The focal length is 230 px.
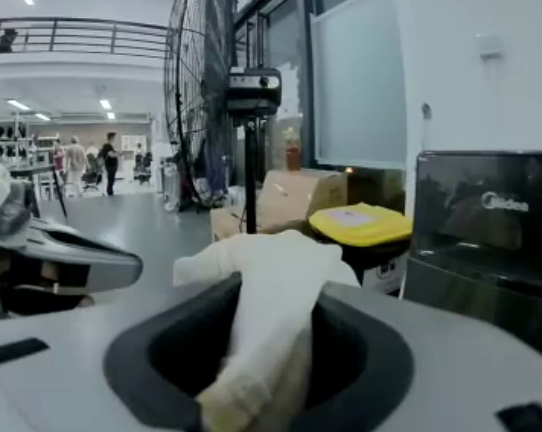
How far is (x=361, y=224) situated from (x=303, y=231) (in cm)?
40.4

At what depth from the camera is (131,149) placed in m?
5.215

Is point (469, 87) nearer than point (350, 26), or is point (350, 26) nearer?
point (469, 87)

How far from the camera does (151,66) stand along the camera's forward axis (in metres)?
3.912

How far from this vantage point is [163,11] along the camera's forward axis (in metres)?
3.656

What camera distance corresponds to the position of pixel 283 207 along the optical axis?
1371mm

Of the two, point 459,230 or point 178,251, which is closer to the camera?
point 459,230

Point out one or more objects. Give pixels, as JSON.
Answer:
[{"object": "cream cloth", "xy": [265, 279]}]

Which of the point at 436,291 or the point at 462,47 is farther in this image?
the point at 462,47

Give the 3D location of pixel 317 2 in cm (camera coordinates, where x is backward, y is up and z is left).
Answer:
(-144.3, 181.8, -42.4)

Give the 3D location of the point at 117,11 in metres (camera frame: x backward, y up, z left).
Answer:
(-3.150, 4.232, 3.371)

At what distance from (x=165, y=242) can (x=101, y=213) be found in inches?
67.19

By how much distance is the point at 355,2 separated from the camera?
113.4 centimetres

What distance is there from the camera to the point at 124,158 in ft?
16.976

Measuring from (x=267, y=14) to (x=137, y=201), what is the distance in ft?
11.760

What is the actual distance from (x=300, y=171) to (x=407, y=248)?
2.880 ft

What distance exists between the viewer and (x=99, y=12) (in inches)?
116.92

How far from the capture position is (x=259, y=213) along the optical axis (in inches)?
53.03
